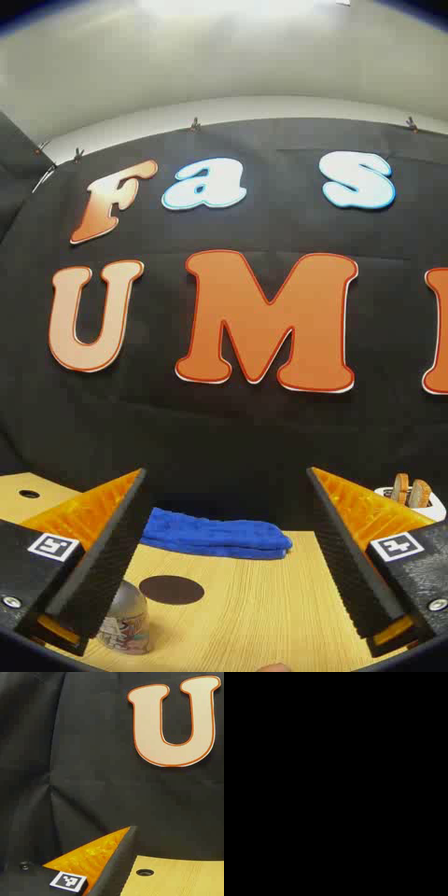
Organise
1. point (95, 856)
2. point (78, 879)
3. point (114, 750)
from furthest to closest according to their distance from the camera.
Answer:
point (114, 750) → point (95, 856) → point (78, 879)

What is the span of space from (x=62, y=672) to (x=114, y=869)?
0.889m

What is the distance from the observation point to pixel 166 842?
677mm

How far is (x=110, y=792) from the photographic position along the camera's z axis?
72.3 centimetres

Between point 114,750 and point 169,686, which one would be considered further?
point 114,750

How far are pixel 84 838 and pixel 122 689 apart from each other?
25.84 inches

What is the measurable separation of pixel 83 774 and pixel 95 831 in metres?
0.245

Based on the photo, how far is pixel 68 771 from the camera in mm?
760

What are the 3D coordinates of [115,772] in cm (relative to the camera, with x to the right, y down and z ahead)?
(1.2, -4.3, 70.3)

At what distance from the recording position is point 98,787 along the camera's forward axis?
0.734 m

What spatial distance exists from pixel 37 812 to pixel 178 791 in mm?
510

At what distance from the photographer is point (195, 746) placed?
0.548 metres

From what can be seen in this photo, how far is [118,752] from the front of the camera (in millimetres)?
688

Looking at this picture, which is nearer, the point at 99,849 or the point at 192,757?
the point at 99,849

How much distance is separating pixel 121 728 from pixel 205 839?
512mm

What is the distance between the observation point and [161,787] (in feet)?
2.094

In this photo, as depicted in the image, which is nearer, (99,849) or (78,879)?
(78,879)

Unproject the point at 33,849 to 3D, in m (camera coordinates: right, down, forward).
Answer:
(-0.308, 0.282, 0.688)

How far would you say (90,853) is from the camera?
12.3 cm

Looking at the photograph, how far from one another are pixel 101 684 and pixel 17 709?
33.5 cm

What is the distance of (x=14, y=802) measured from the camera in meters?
0.637

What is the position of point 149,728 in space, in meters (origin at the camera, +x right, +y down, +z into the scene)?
(0.118, -0.205, 0.622)

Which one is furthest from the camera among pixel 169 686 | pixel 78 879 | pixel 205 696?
pixel 169 686
